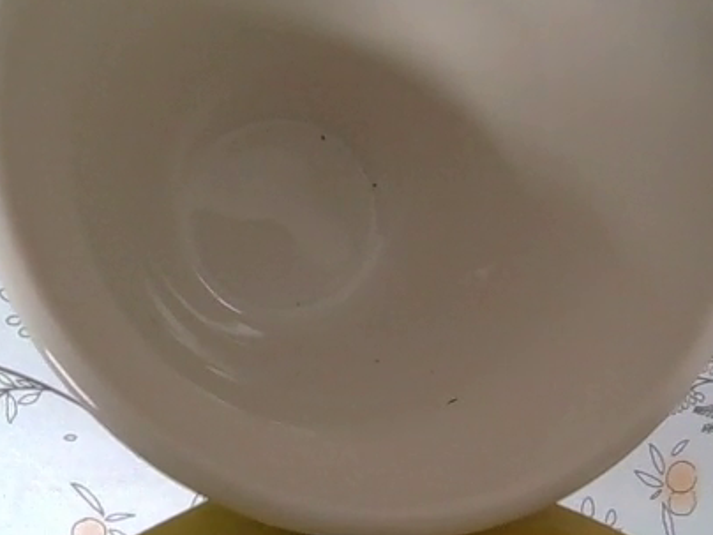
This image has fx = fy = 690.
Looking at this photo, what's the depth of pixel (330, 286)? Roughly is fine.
Roughly 140 millimetres.

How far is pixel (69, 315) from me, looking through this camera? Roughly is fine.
Roughly 63 millimetres from the viewpoint.

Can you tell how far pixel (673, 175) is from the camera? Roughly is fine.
Roughly 82 millimetres.

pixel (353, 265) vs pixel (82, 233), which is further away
Pixel (353, 265) lies farther out.

